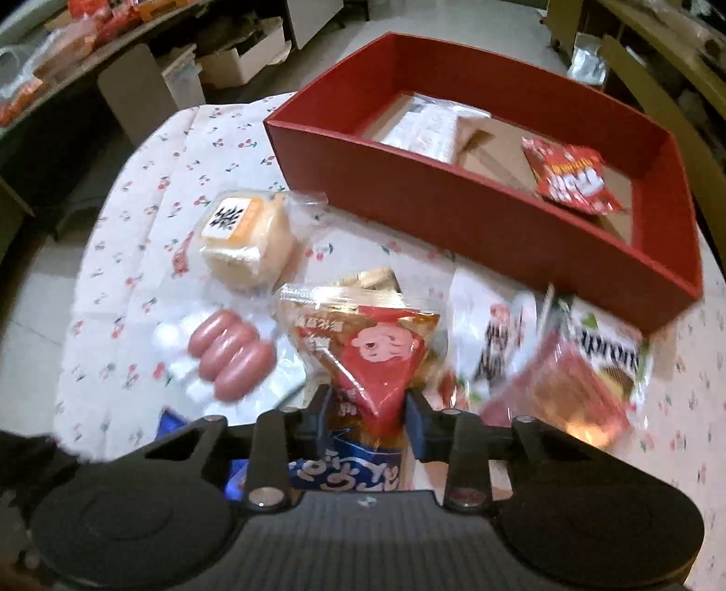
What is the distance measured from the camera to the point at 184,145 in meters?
0.30

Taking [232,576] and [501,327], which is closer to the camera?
[232,576]

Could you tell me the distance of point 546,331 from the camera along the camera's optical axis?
0.17 metres

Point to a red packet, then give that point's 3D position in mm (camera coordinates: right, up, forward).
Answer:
(571, 178), at (160, 93, 220)

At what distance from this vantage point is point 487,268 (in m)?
0.21

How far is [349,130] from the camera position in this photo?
27.9 cm

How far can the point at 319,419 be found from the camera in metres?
0.10

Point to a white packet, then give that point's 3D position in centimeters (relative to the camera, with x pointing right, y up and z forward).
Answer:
[428, 128], at (5.0, 12.9, 24.0)

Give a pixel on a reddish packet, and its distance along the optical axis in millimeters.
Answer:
[562,396], 132 millimeters

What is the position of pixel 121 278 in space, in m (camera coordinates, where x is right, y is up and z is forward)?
(-0.201, 0.017, 0.235)

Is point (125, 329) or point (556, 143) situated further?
point (556, 143)

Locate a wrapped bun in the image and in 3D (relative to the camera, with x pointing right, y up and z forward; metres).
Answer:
(245,243), at (-0.066, 0.030, 0.187)

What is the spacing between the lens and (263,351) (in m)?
0.19

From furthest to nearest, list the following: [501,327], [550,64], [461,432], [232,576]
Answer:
[550,64], [501,327], [461,432], [232,576]

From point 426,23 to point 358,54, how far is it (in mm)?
1410

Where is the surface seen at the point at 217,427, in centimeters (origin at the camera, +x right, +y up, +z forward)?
(-3.9, -3.5, 8.1)

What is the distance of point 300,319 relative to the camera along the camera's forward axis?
152mm

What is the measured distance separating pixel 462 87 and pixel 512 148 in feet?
0.27

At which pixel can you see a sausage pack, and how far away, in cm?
(229, 354), 18.4 cm

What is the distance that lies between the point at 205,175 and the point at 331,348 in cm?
23.7

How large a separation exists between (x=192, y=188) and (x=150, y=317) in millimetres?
128

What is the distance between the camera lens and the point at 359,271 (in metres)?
0.22

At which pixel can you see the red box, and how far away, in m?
[456, 215], 0.187 m
